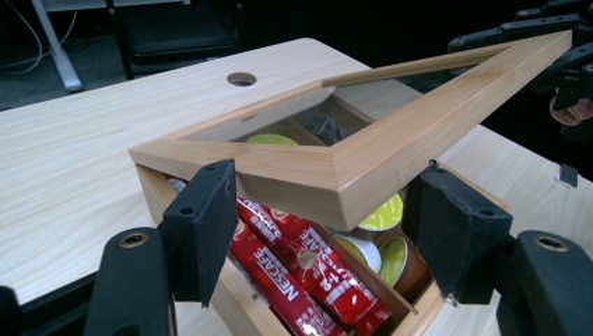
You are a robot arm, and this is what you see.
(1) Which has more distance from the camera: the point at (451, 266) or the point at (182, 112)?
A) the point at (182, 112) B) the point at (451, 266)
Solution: A
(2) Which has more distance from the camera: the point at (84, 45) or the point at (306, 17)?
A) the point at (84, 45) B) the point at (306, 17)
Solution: A
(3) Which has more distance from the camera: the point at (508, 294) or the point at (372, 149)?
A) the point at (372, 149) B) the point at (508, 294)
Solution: A
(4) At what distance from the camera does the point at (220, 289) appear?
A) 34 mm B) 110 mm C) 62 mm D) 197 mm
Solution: D
